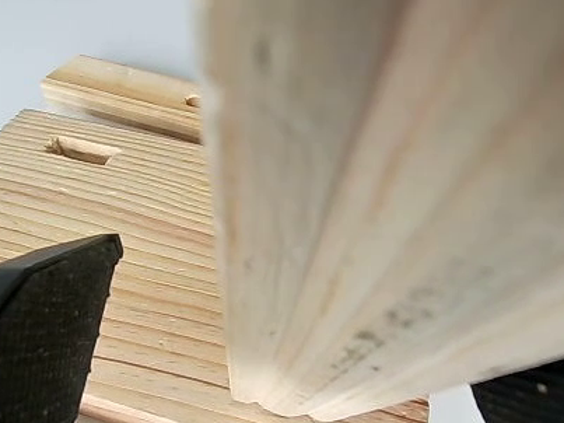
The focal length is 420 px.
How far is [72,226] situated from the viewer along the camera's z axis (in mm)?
183

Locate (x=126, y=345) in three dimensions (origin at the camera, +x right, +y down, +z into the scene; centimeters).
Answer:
(-5.5, 4.8, 14.8)

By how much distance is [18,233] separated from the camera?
17.7 cm

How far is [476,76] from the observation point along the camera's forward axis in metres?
0.039

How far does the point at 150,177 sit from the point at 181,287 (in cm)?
7.2

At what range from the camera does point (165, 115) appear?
25.3cm

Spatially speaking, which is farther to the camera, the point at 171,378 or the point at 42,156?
the point at 42,156

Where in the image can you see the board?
(80,229)

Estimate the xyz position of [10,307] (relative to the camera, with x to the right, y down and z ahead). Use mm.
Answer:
(-39, 14, 60)

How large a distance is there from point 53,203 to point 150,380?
101mm

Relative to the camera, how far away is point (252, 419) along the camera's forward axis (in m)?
0.133

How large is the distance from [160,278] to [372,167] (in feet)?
0.462

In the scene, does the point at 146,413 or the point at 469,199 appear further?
the point at 146,413

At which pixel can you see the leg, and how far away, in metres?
[416, 102], 0.041 metres

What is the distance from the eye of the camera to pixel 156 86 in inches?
10.52

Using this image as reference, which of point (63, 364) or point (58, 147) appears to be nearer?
point (63, 364)

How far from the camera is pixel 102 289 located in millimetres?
89

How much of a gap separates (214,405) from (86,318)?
0.070 metres

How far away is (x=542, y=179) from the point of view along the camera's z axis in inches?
1.70
